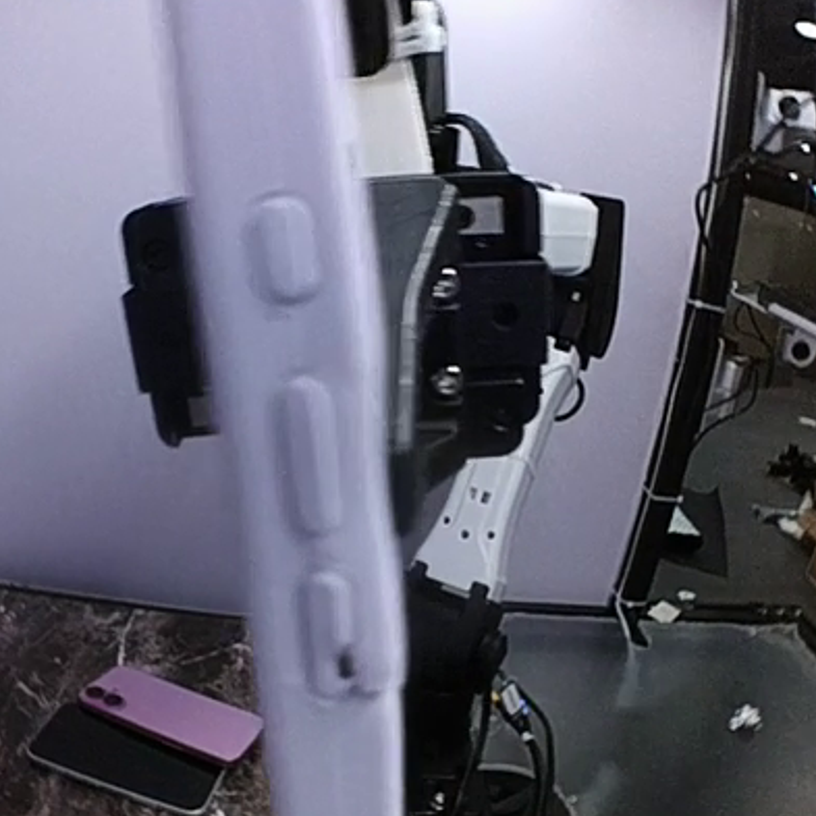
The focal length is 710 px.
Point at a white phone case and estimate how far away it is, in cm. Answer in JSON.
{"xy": [285, 281], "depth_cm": 4.6}
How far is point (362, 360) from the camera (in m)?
0.048
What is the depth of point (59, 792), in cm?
45.7
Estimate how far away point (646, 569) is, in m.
0.735
